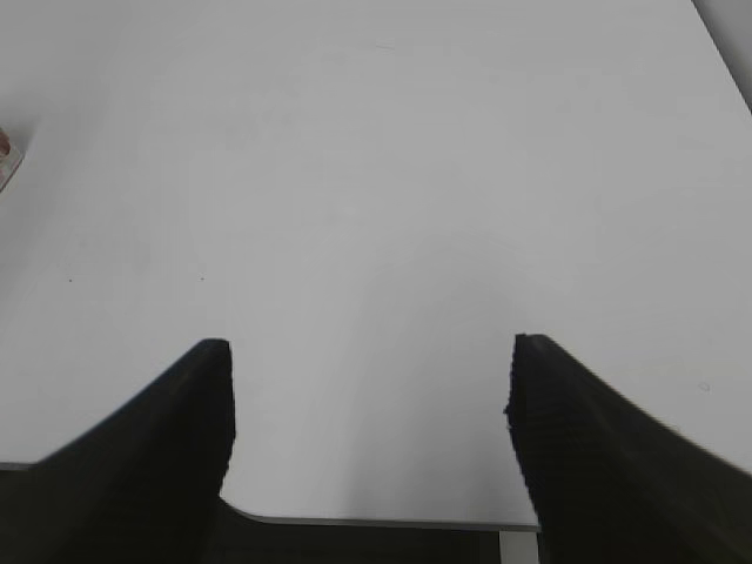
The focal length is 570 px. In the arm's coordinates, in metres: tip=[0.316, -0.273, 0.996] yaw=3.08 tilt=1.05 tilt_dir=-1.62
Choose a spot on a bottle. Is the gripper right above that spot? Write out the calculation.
Bottle: at (6, 159)
Where the gripper would land: (375, 561)
Offset right in the picture ≈ -0.280 m
Offset up in the picture ≈ 0.282 m
Picture right, in the arm's axes = (cos(yaw), sin(yaw)) = (cos(3.08), sin(3.08)) = (-0.998, 0.062)
Picture up, in the arm's axes = (-sin(yaw), cos(yaw)) = (-0.062, -0.998)
Move = offset right · picture right + offset up · picture up = -0.280 · (-0.998, 0.062) + 0.282 · (-0.062, -0.998) = (0.262, -0.299) m
Goal = tip + move = (0.316, -0.273) + (0.262, -0.299) = (0.578, -0.572) m
Length of the move = √(0.262² + (-0.299)²) = 0.398 m
Lined up (within 0.02 m)? 0.398 ≥ 0.02, so no
